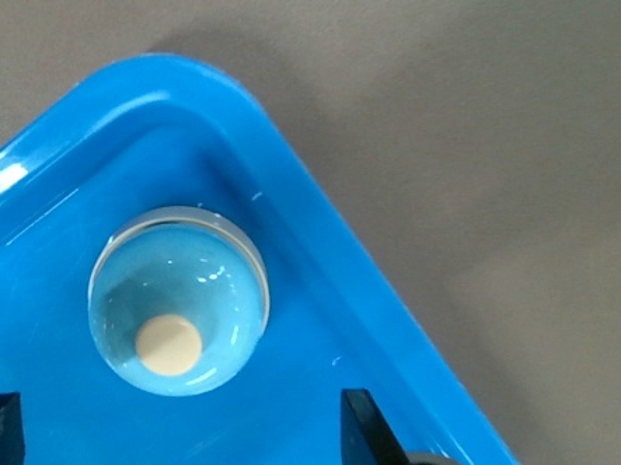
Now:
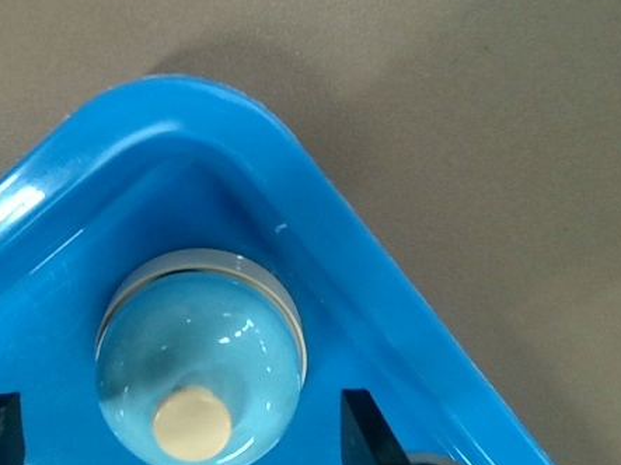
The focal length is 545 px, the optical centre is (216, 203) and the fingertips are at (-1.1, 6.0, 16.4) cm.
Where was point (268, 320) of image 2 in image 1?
[238, 267]
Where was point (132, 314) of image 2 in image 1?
[123, 256]
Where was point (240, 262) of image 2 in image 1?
[217, 219]
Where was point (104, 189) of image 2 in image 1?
[102, 151]
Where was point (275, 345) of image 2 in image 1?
[243, 288]
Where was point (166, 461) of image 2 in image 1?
[145, 375]
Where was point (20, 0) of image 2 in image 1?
out of view
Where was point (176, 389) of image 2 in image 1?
[157, 316]
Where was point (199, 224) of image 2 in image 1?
[185, 185]
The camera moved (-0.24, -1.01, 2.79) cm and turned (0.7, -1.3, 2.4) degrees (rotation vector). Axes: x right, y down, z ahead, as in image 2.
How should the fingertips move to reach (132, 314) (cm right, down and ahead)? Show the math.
Match in image 1: (123, 256)
Lens distortion: small
With the camera's turn undone = (123, 256) rotated by (-0.7, 1.3, -2.4) degrees = (138, 266)
Disparity in y = 266 - 314 = -48 px
Pixels from centre = 266 - 203 = 63 px
Depth = (focal length × move down - pixels from centre × move ahead) / disparity = (545 × (-1.01) - 63 × 2.79) / (-48) = (-550.45 - 175.77) / (-48) = -726.22 / (-48) = 15.1 cm
Right of the camera = (x - centre x) × depth / focal length = (132 - 216) × 15.1 / 545 = -2.3 cm
Down from the camera = (y - centre y) × depth / focal length = (314 - 203) × 15.1 / 545 = 3.1 cm
From the fingertips = (right, down, depth) - fingertips = (-2.3, 3.1, 15.1) - (-1.1, 6.0, 16.4) = (-1.2, -2.9, -1.3) cm
Between the fingers? no
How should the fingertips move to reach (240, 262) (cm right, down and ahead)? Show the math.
Match in image 1: (217, 219)
Lens distortion: small
With the camera's turn undone = (217, 219) rotated by (-0.7, 1.3, -2.4) degrees = (230, 225)
Disparity in y = 225 - 262 = -37 px
Pixels from centre = 225 - 203 = 22 px
Depth = (focal length × move down - pixels from centre × move ahead) / disparity = (545 × (-1.01) - 22 × 2.79) / (-37) = (-550.45 - 61.38) / (-37) = -611.83 / (-37) = 16.5 cm
Right of the camera = (x - centre x) × depth / focal length = (240 - 216) × 16.5 / 545 = 0.7 cm
Down from the camera = (y - centre y) × depth / focal length = (262 - 203) × 16.5 / 545 = 1.8 cm
From the fingertips = (right, down, depth) - fingertips = (0.7, 1.8, 16.5) - (-1.1, 6.0, 16.4) = (1.8, -4.2, 0.1) cm
Between the fingers? no
